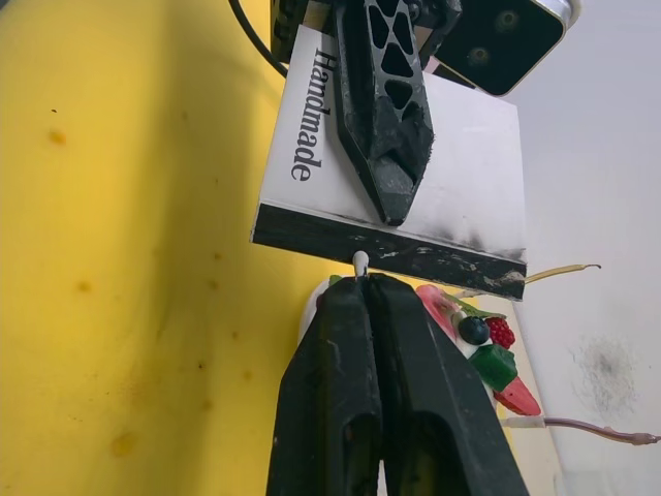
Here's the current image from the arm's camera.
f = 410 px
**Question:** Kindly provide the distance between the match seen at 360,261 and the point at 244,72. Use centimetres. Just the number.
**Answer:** 21.0

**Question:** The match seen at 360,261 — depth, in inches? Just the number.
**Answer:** 4.2

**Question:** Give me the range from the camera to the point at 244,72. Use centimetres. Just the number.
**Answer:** 26.6

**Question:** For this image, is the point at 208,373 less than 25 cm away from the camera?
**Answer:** Yes

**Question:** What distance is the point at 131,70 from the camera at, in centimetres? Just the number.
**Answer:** 19.0

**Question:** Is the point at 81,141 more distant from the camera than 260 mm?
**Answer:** No

